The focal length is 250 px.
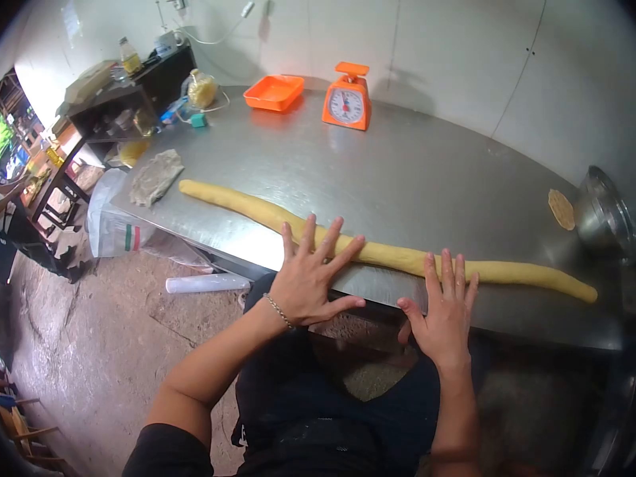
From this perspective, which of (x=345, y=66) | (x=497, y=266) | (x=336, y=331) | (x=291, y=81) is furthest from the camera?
(x=336, y=331)

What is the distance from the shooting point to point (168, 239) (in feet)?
2.688

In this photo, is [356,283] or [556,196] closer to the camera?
[356,283]

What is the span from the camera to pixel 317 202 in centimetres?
49.0

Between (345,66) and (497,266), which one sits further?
(345,66)

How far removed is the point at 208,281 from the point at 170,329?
0.366 meters

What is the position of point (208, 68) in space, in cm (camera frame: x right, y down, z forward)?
(-43.1, -65.5, 70.8)

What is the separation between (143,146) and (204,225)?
981mm

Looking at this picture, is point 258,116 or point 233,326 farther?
point 258,116

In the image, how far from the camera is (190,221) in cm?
49.5

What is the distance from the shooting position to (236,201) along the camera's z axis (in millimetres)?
461

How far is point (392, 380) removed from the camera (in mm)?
585

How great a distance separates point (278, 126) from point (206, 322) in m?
1.002

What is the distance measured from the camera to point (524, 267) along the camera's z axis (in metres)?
0.370

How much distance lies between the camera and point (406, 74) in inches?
21.94

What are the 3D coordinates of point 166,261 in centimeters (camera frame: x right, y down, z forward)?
(-93.4, 13.8, 129.0)

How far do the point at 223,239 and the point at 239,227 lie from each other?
4.0 centimetres

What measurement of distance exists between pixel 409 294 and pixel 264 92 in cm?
70.6

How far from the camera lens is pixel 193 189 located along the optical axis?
48.9 centimetres

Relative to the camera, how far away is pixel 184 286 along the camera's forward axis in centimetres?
114.4

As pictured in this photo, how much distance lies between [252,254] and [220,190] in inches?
5.95

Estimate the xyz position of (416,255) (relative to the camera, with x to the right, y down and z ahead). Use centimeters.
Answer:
(17.0, 3.0, 39.9)

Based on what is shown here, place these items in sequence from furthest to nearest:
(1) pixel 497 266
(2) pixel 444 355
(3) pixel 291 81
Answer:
(3) pixel 291 81
(1) pixel 497 266
(2) pixel 444 355
